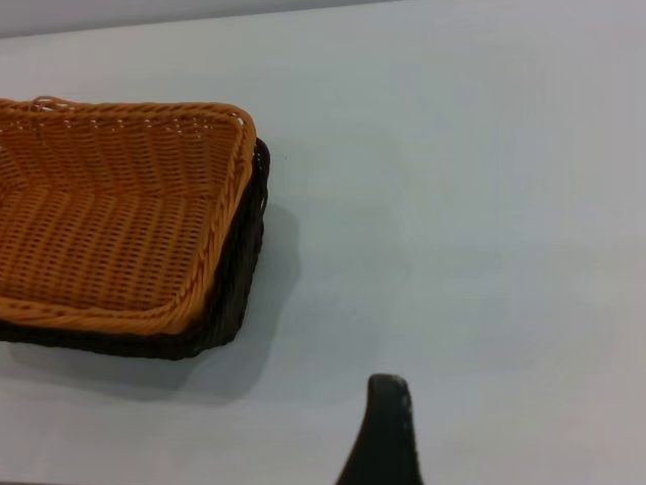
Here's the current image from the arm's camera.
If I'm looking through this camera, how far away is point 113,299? Roughly 0.516 m.
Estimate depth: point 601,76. Roughly 0.614 m.
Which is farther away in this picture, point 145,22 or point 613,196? Point 145,22.
